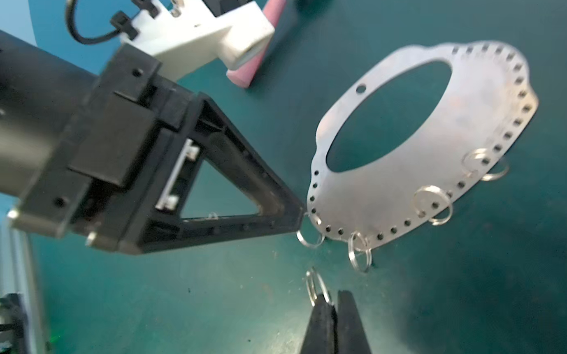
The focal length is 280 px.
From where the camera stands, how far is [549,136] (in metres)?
0.13

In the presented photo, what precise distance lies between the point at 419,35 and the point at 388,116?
0.07 meters

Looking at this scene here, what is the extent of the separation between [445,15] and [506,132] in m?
0.11

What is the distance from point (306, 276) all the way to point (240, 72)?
20.1cm

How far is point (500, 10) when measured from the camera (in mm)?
165

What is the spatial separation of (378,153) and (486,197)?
0.235ft

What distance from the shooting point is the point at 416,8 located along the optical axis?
0.686 ft

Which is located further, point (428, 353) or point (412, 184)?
point (412, 184)

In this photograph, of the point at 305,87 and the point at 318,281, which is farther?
the point at 305,87

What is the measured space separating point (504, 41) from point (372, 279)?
0.563 feet

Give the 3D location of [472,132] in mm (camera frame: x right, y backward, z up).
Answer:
(119, -154, 26)

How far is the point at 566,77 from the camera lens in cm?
13.2

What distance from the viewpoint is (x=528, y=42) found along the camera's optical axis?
0.488ft

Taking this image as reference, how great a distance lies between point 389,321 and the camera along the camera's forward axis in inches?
6.11

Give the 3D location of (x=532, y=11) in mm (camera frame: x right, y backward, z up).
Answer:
(168, -152, 104)

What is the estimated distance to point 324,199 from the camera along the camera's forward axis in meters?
0.20

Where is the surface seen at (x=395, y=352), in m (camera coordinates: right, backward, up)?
(0.061, -0.149, -0.087)

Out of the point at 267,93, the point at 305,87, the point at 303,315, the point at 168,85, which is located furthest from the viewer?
the point at 267,93

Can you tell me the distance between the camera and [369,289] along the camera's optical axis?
0.17 meters

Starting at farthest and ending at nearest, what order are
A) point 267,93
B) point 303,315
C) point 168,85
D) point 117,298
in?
point 117,298 → point 267,93 → point 303,315 → point 168,85

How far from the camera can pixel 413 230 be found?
6.32 inches

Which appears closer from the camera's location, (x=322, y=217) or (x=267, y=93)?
(x=322, y=217)

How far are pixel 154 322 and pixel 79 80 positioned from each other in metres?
0.21
